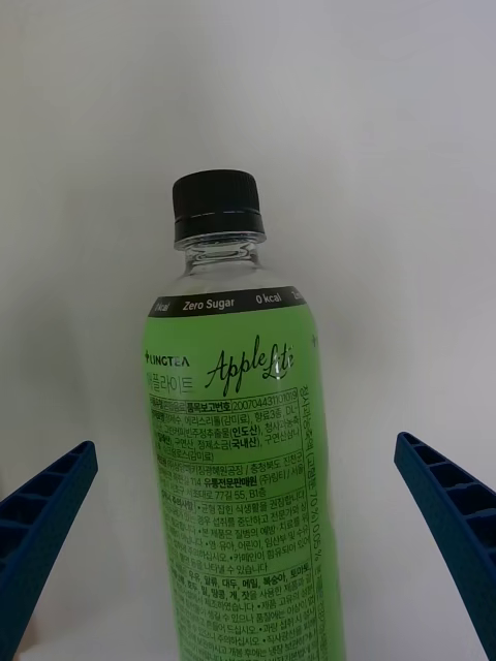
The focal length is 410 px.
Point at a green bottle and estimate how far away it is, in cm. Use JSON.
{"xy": [243, 444], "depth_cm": 11.8}
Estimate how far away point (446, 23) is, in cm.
18.2
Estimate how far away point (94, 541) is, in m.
0.18
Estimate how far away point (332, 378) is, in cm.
18.7
